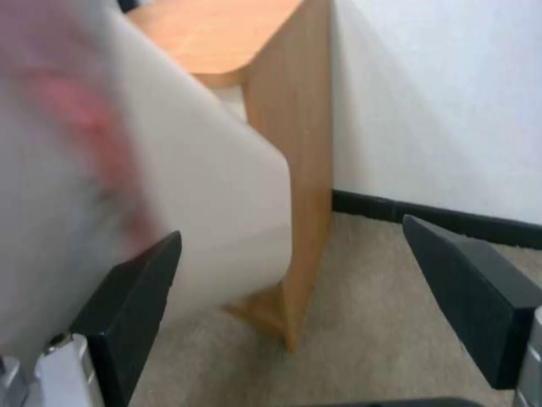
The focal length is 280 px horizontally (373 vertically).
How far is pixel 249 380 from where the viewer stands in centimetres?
53.3

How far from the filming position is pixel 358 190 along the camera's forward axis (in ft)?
2.321

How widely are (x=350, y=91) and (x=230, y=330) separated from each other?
1.530ft

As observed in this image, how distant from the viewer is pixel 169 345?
59.9 cm

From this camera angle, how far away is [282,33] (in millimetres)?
336

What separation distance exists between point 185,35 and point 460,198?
2.001ft

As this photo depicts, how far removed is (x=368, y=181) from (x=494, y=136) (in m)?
0.252

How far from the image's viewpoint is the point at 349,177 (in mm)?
702

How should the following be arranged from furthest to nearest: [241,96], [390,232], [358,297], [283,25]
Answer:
[390,232]
[358,297]
[283,25]
[241,96]

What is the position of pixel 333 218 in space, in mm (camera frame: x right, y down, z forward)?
(167, 32, 746)

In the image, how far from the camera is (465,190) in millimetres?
595

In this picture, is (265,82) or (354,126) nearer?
(265,82)

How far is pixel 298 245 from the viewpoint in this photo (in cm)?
50.6

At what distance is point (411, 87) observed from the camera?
0.536 meters

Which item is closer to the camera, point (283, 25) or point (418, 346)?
point (283, 25)

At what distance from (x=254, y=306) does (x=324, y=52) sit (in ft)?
1.280

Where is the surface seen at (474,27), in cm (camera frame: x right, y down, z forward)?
(33.5, -21.7, 45.3)

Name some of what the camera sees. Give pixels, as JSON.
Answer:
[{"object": "can", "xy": [226, 198]}]
